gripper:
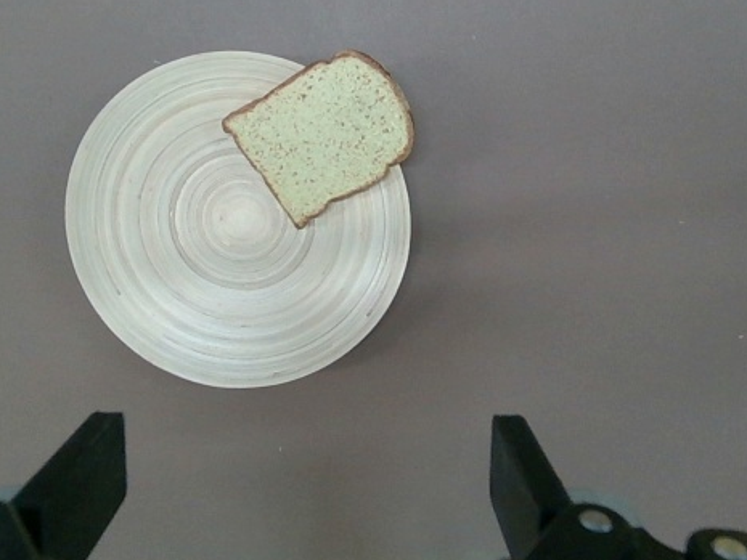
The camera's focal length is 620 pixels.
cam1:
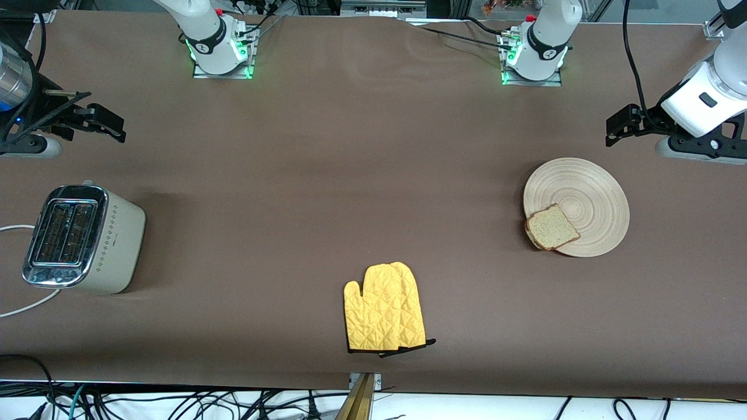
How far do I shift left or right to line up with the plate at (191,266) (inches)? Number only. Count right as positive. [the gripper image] -5.4
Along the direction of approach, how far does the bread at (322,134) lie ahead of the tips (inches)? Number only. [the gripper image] 14.0
